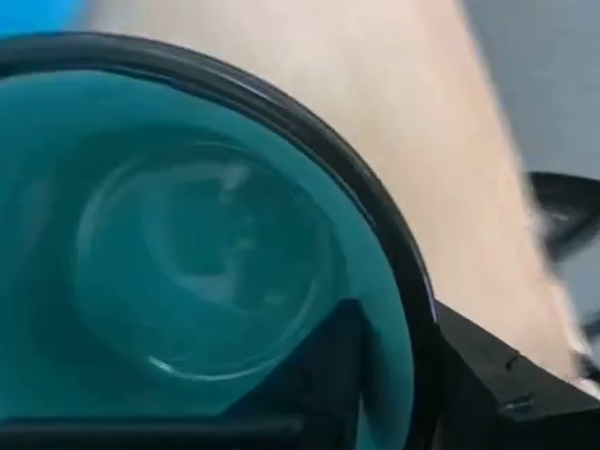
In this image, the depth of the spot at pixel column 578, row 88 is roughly 98cm.
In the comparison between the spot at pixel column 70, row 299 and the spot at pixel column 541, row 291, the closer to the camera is the spot at pixel column 70, row 299.
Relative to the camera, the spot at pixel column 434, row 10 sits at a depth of 15cm.
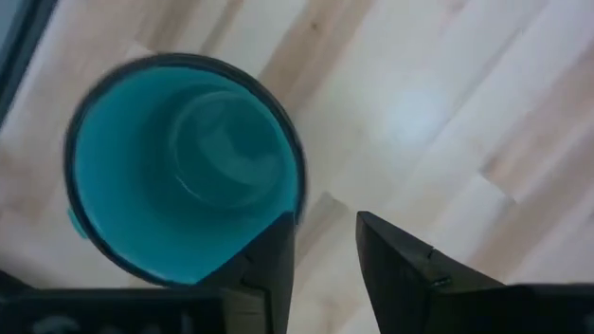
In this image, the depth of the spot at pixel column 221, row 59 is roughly 22cm.
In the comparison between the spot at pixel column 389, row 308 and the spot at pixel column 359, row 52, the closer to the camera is the spot at pixel column 389, row 308.
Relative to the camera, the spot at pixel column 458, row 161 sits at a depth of 23cm.
